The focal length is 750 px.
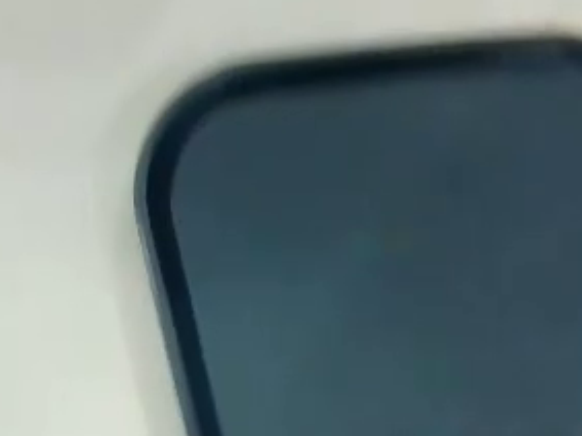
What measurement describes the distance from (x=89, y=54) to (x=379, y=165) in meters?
0.127

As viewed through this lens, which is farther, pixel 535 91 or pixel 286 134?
pixel 535 91

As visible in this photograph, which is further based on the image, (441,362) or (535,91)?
(535,91)

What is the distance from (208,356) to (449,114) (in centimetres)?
14.8

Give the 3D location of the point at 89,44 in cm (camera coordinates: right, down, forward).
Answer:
(-8.1, -7.3, 29.2)

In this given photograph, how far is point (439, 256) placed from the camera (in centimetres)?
30.2

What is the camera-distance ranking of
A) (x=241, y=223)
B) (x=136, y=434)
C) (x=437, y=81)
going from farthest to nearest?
(x=437, y=81)
(x=241, y=223)
(x=136, y=434)

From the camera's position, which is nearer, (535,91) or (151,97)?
(151,97)

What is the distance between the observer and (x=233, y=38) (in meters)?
0.307

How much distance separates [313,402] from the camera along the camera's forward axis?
275 millimetres

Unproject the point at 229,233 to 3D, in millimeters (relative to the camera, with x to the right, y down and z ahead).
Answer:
(-23, 6, 283)

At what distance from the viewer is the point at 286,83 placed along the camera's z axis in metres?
0.303

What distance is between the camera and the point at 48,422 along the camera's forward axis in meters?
0.252

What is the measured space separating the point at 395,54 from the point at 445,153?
0.047 m

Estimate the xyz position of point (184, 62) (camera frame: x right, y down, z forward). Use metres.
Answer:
(-0.043, -0.064, 0.299)

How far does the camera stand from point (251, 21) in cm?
31.1

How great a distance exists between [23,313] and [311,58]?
0.501ft

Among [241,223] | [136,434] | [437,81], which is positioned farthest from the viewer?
[437,81]

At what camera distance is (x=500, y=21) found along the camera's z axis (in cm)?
34.4

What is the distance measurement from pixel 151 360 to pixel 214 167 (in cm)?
7.8

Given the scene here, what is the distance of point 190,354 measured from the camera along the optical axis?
0.267 m

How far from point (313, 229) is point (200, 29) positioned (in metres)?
0.096

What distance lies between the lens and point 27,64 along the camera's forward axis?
28.3 cm
